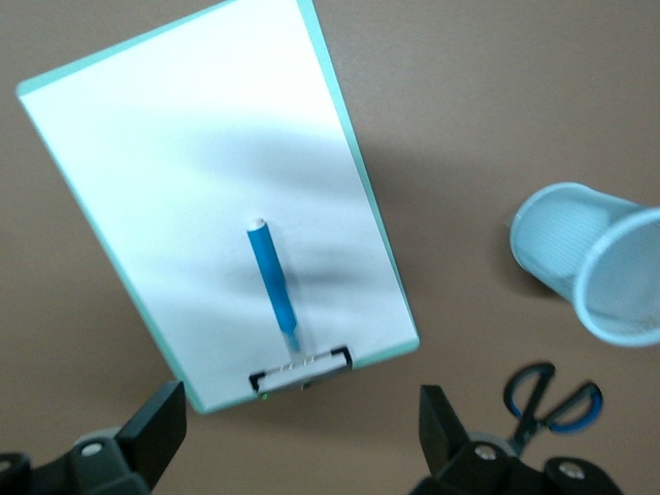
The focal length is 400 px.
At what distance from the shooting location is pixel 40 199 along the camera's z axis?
31.4 centimetres

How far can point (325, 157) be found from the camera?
1.009 ft

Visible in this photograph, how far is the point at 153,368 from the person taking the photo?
0.367m

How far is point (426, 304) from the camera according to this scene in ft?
1.154

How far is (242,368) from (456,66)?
0.308 m

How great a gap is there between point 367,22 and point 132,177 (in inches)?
8.30

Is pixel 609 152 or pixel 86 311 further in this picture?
pixel 86 311

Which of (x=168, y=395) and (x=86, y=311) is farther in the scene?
(x=86, y=311)

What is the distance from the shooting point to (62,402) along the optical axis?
1.237ft

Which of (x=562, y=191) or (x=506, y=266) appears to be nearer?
(x=562, y=191)

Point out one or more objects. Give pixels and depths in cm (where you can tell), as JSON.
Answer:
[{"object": "pale blue mesh cup", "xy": [593, 260]}, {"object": "blue marker", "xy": [270, 276], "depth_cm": 32.5}]

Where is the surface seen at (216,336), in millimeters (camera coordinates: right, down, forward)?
(-104, 78, 356)

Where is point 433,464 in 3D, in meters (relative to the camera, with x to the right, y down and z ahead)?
(0.032, 0.069, 0.127)

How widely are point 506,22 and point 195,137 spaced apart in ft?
0.792

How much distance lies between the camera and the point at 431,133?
1.000 feet

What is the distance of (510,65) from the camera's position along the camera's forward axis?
291mm

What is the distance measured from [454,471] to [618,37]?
13.05 inches

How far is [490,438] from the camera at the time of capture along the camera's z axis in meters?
0.401
